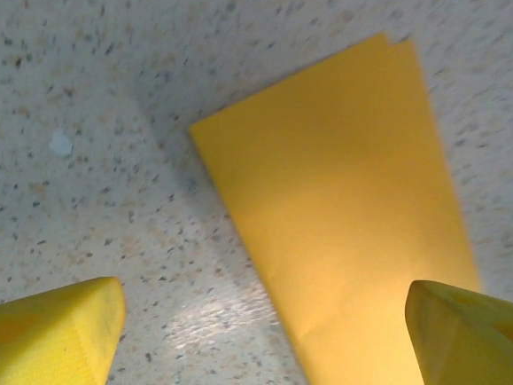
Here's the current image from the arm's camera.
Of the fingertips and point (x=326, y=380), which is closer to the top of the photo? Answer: the fingertips
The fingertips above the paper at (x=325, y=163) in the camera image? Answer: no
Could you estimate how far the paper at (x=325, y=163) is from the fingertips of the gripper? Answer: 7.2 cm
